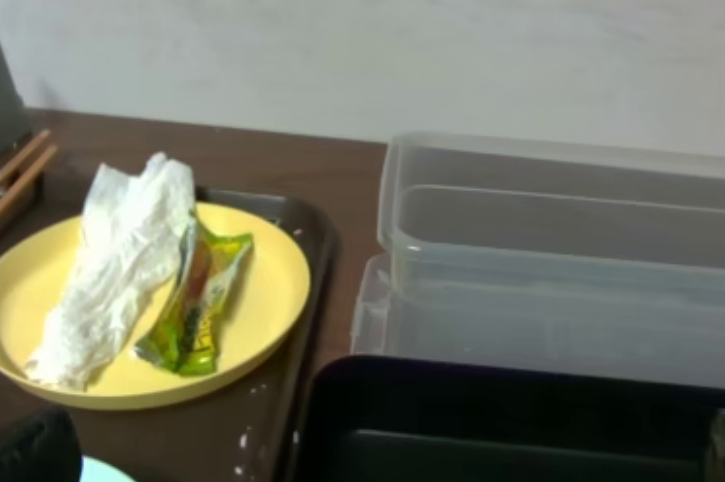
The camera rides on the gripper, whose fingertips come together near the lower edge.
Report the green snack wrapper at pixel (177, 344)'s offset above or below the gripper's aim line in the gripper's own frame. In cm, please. 12.1 centimeters down
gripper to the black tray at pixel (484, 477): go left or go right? right
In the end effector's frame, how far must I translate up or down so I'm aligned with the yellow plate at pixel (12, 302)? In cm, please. 11.4 centimeters down
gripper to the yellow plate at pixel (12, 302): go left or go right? left
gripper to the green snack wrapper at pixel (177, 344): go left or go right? left
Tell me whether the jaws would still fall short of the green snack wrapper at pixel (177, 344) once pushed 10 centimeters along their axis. yep
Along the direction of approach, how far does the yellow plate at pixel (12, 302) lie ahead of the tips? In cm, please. roughly 23.6 centimeters
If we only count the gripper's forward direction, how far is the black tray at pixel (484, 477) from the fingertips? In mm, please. roughly 145 millimeters
